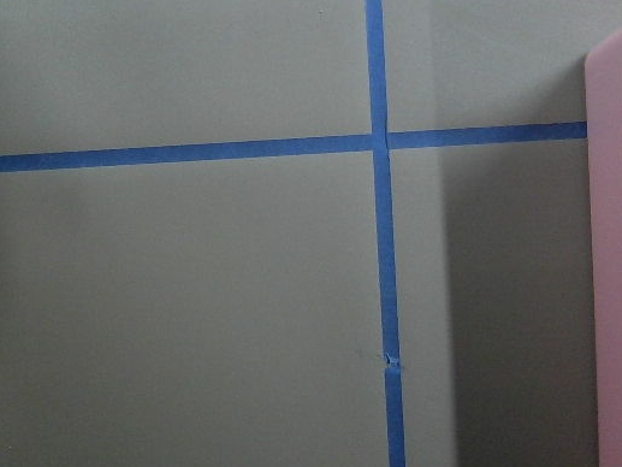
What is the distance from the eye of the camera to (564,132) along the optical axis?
33.7cm

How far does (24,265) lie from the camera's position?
338mm

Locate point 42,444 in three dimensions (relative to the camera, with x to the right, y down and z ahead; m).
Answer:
(-0.167, 0.131, 0.345)

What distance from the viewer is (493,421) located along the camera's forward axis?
348 millimetres

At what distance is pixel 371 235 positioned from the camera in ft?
1.11

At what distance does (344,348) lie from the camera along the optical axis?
0.34 m

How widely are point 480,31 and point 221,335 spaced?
23.9cm

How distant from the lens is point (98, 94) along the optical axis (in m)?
0.33

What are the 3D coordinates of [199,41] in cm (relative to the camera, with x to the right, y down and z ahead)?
(-6.7, -11.5, 33.1)

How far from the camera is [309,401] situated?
346 mm

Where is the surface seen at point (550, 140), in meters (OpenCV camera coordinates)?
(0.142, -0.056, 0.337)

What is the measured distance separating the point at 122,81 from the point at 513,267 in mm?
261

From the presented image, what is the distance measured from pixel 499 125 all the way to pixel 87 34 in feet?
0.83

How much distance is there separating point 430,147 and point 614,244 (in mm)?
112

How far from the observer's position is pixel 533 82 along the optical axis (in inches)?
13.19

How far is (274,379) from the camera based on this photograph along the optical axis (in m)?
0.34

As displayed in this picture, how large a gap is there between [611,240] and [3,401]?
1.211ft

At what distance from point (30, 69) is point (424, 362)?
0.977ft
